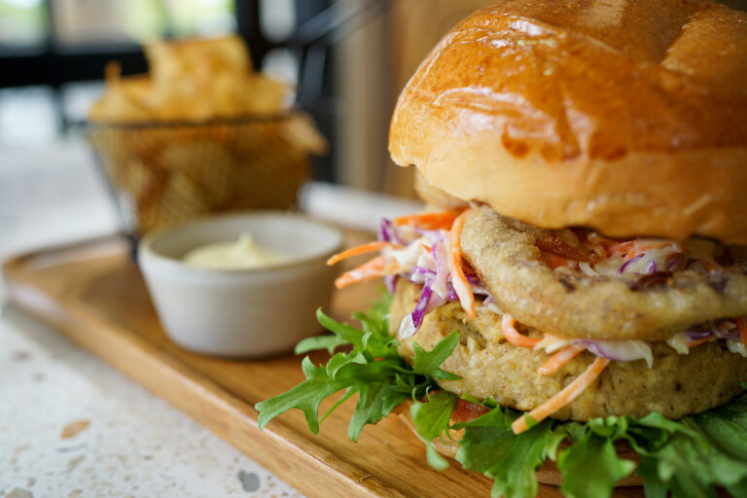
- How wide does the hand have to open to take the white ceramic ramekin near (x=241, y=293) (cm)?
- Around 6.8 cm
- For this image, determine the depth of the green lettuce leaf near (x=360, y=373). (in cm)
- Around 32.4 cm
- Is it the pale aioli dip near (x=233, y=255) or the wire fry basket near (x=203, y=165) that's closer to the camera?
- The pale aioli dip
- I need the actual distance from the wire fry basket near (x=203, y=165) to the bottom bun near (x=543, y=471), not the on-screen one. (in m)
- Around 0.247 m
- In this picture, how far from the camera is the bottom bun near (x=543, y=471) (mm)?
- Around 301 mm
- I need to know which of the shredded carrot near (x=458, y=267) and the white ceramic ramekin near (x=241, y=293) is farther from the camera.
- The white ceramic ramekin
